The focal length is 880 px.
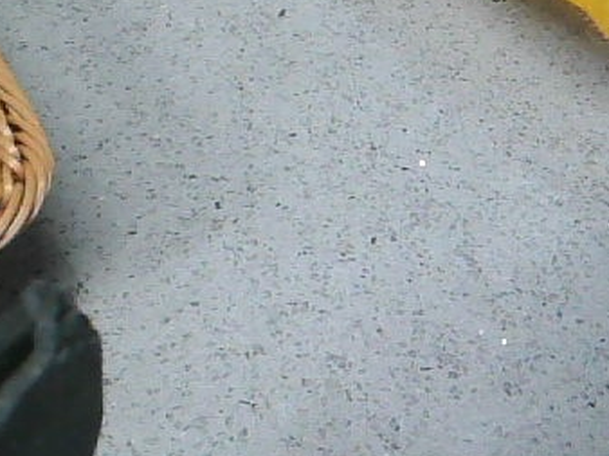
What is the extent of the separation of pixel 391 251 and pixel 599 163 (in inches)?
3.96

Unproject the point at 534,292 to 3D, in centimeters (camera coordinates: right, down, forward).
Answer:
(8.5, 2.4, 32.3)

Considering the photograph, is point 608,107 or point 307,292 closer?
point 307,292

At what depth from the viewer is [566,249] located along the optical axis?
33.4 centimetres

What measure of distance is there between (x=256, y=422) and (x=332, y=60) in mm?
174

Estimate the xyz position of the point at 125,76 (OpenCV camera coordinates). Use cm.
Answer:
(-7.7, -6.6, 38.9)

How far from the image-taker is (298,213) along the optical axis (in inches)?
13.58

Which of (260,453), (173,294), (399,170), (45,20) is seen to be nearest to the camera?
(260,453)

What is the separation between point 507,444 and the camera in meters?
0.289

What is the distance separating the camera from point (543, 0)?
0.421 m

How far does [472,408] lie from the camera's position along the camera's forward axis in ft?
0.972

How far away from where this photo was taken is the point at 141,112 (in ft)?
1.235

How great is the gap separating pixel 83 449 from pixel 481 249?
9.79 inches

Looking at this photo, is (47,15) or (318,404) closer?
(318,404)

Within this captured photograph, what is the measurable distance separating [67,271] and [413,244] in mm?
126

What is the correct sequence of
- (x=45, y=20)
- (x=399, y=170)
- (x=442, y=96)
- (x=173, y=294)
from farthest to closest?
(x=45, y=20), (x=442, y=96), (x=399, y=170), (x=173, y=294)

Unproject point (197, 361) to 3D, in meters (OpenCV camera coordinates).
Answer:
(-0.036, 0.045, 0.308)

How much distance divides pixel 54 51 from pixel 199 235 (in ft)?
0.399

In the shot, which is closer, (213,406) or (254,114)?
(213,406)

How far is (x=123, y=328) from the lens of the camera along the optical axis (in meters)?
0.315

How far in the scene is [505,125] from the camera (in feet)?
1.221

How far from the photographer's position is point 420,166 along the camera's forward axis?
0.359 meters

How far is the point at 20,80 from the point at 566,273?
0.787ft
